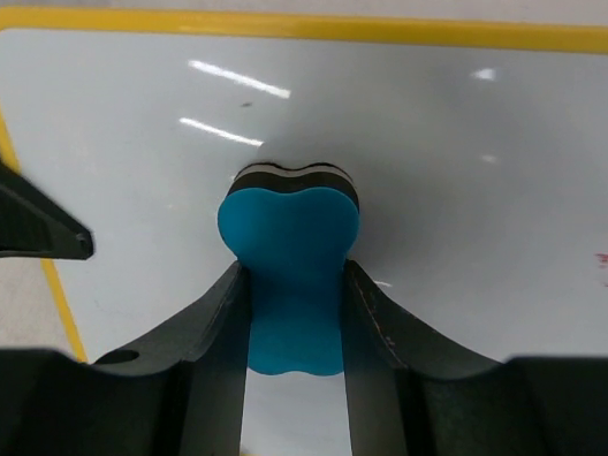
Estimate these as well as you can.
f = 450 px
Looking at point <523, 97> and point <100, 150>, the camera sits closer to point <523, 97>.
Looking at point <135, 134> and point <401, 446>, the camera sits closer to point <401, 446>.
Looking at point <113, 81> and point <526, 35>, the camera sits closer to point <526, 35>.
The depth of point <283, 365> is 15cm.
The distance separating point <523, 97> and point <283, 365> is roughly 11cm.
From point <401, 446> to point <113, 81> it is 12cm.
